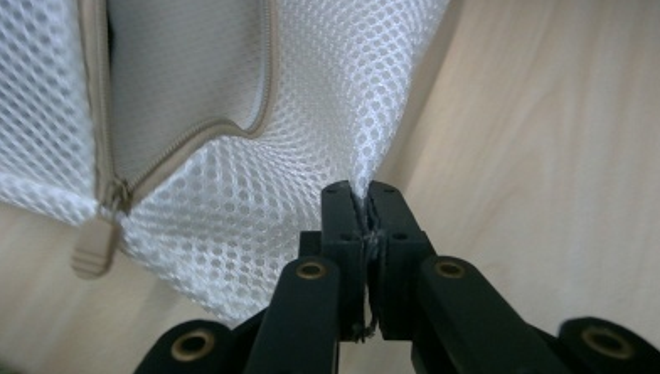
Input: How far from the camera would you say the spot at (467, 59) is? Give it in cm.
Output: approximately 15.1 centimeters
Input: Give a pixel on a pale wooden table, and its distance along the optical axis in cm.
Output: (561, 152), 13.9 centimeters
